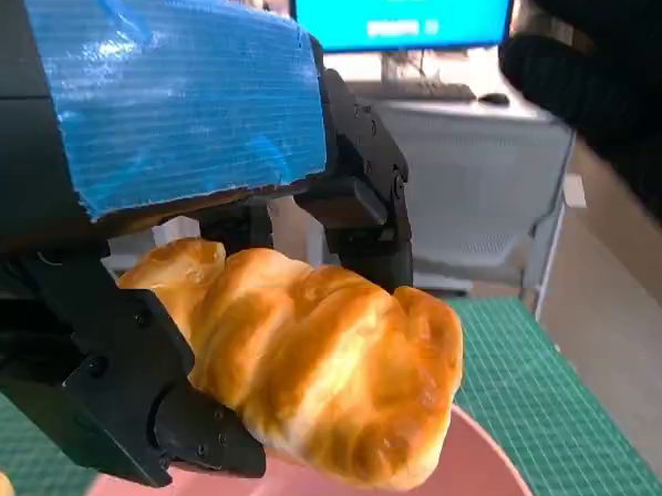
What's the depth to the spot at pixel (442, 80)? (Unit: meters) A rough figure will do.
1.2
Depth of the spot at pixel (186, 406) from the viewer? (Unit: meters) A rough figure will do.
0.1
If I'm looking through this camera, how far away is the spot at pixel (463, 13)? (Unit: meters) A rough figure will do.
1.1
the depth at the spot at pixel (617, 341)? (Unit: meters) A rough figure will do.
1.5
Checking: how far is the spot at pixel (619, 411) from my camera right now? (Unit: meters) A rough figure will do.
1.2
